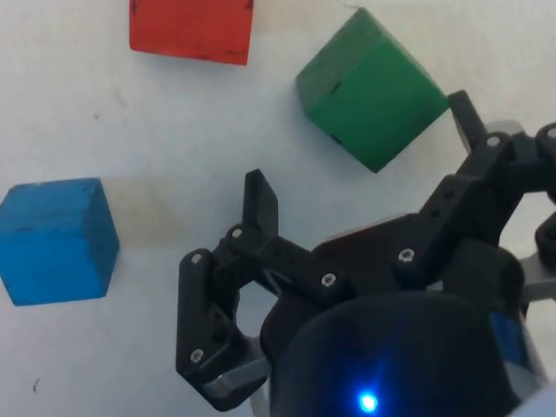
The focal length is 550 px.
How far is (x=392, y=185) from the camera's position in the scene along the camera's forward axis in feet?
1.120

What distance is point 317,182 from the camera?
0.336 metres

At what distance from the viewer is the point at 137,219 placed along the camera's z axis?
1.116ft

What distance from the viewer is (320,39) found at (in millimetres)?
289

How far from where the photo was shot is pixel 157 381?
420 millimetres

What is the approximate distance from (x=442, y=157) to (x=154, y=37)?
18.4cm

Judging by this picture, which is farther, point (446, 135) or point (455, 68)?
point (446, 135)

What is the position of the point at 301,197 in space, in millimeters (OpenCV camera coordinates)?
(14, -7, 341)

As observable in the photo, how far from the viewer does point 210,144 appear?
316 millimetres

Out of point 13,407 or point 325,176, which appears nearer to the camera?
point 325,176

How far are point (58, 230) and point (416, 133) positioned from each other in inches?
7.24

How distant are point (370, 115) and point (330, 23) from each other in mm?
59

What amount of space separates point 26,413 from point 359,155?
13.18 inches

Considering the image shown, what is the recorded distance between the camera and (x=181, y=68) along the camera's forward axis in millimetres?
291

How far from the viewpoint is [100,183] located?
12.67 inches

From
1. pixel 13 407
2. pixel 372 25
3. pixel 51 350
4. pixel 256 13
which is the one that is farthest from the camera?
pixel 13 407

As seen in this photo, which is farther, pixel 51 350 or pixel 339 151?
pixel 51 350

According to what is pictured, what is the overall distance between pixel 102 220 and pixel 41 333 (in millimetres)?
120

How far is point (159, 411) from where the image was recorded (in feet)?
1.439

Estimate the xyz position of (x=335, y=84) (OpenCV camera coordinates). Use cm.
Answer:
(2.6, -5.6, 25.1)

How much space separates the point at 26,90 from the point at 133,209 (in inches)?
3.45

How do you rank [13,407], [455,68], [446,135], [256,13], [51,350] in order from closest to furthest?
1. [256,13]
2. [455,68]
3. [446,135]
4. [51,350]
5. [13,407]

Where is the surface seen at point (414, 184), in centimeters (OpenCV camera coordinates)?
(8.4, -1.5, 34.2)
